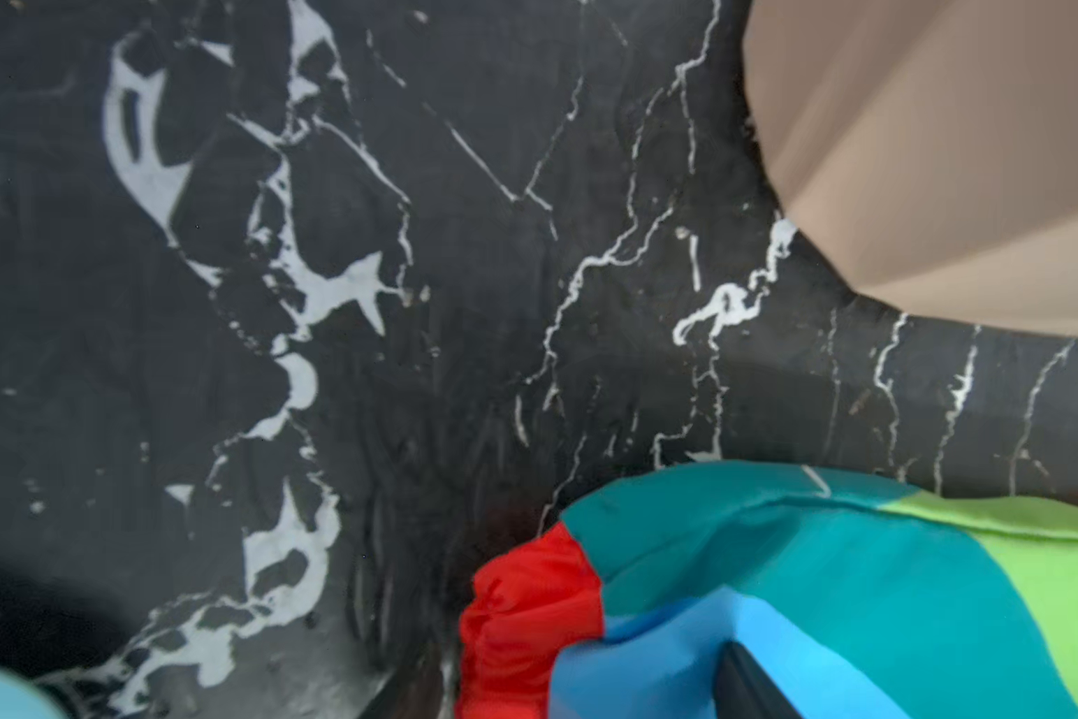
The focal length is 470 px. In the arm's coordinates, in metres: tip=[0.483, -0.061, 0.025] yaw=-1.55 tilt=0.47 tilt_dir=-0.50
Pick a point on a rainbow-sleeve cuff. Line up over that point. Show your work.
Rainbow-sleeve cuff: at (515, 648)
Spot straight below the gripper: (573, 636)
Offset right in the picture ≈ -0.015 m
Offset up in the picture ≈ 0.011 m, ignoring height (the point only appears below the landing spot because of the viewpoint)
Picture right, in the arm's axes = (cos(yaw), sin(yaw)) = (cos(-1.55), sin(-1.55)) = (0.021, -1.000)
Picture up, in the arm's axes = (-sin(yaw), cos(yaw)) = (1.000, 0.021)
Move = offset right × picture right + offset up × picture up = -0.015 × (0.021, -1.000) + 0.011 × (1.000, 0.021) = (0.011, 0.015) m
Target = tip + move = (0.483, -0.061) + (0.011, 0.015) = (0.494, -0.046) m
Length of the move = √(0.011² + 0.015²) = 0.019 m
Lined up before moving (within 0.02 m)? 0.019 < 0.02, so yes
